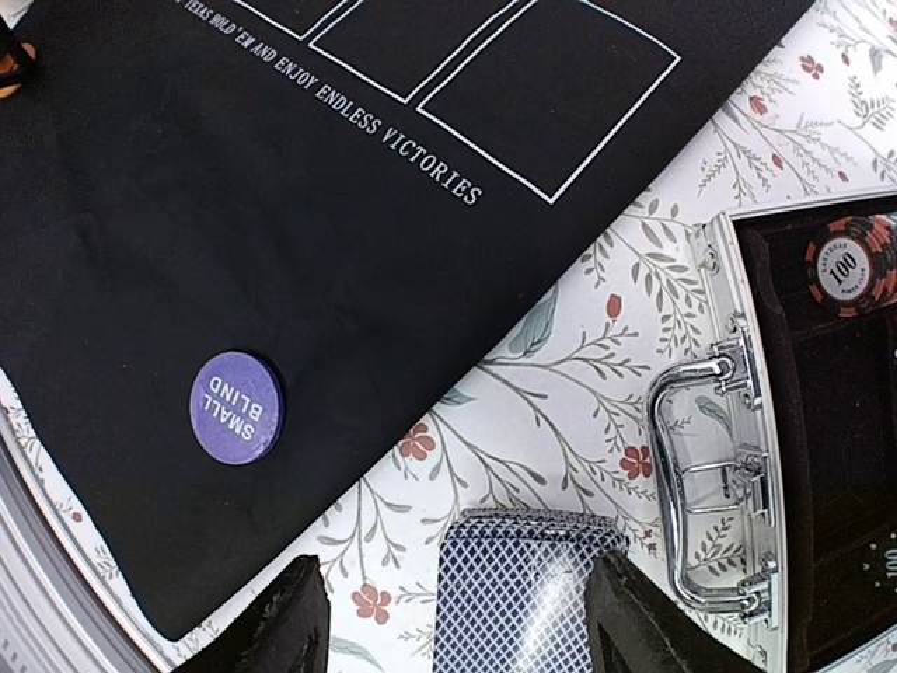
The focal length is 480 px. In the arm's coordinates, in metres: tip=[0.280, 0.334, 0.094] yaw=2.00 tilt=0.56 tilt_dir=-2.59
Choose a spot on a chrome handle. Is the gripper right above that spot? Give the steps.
Chrome handle: pixel (715, 370)
Spot straight below the gripper: (471, 503)
Offset right in the picture: about 0.087 m
Offset up in the picture: about 0.044 m
Picture right, in the arm's axes = (cos(yaw), sin(yaw)) = (cos(2.00), sin(2.00)) = (-0.416, 0.909)
Picture up, in the arm's axes = (-sin(yaw), cos(yaw)) = (-0.909, -0.416)
Move = offset right * picture right + offset up * picture up = 0.087 * (-0.416, 0.909) + 0.044 * (-0.909, -0.416) = (-0.076, 0.061) m
Goal = tip + move = (0.280, 0.334) + (-0.076, 0.061) = (0.204, 0.395) m
Distance to move = sqrt((-0.076)^2 + 0.061^2) = 0.097 m
Lined up (within 0.02 m)? 0.097 >= 0.02, so no
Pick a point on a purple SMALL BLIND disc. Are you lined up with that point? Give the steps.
Purple SMALL BLIND disc: pixel (234, 396)
Spot straight below the gripper: (471, 503)
Offset right in the picture: about -0.096 m
Offset up in the picture: about 0.038 m
Picture right, in the arm's axes = (cos(yaw), sin(yaw)) = (cos(2.00), sin(2.00)) = (-0.416, 0.909)
Picture up, in the arm's axes = (-sin(yaw), cos(yaw)) = (-0.909, -0.416)
Move = offset right * picture right + offset up * picture up = -0.096 * (-0.416, 0.909) + 0.038 * (-0.909, -0.416) = (0.005, -0.103) m
Goal = tip + move = (0.280, 0.334) + (0.005, -0.103) = (0.285, 0.231) m
Distance to move = sqrt(0.005^2 + (-0.103)^2) = 0.103 m
Lined up (within 0.02 m)? 0.103 >= 0.02, so no
